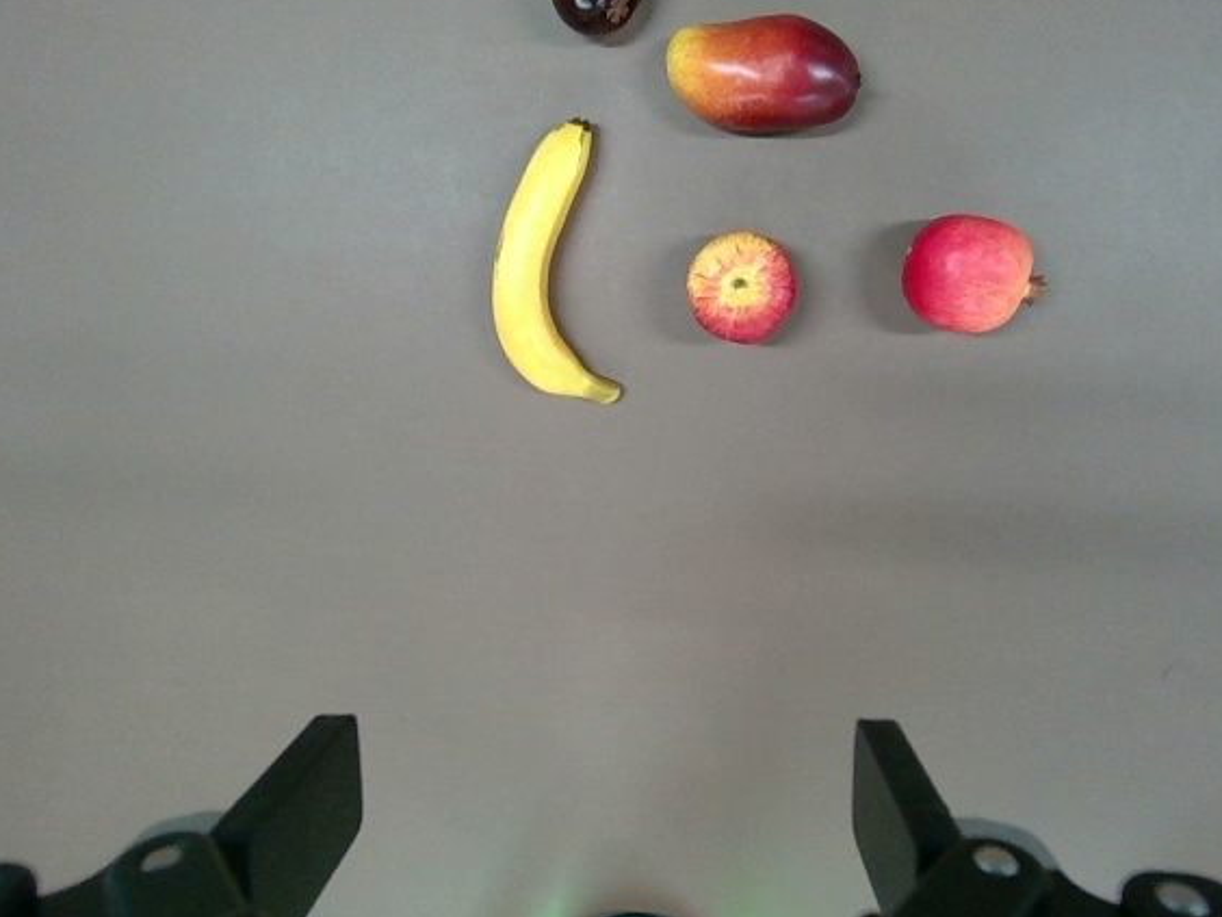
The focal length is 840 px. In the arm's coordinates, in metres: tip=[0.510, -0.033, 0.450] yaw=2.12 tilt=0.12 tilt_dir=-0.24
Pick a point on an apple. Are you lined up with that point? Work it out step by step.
Apple: at (742, 282)
Where the gripper would land: (699, 420)
Offset right in the image ≈ 0.031 m
Offset up in the image ≈ 0.096 m
Image right, in the arm's axes = (cos(yaw), sin(yaw)) = (cos(2.12), sin(2.12)) = (-0.522, 0.853)
Image up, in the arm's axes = (-sin(yaw), cos(yaw)) = (-0.853, -0.522)
Move = offset right * image right + offset up * image up = 0.031 * (-0.522, 0.853) + 0.096 * (-0.853, -0.522) = (-0.098, -0.024) m
New position = tip + move = (0.510, -0.033) + (-0.098, -0.024) = (0.412, -0.057) m
Length of the move = sqrt((-0.098)^2 + (-0.024)^2) = 0.101 m
Lined up (within 0.02 m)? 0.101 >= 0.02, so no
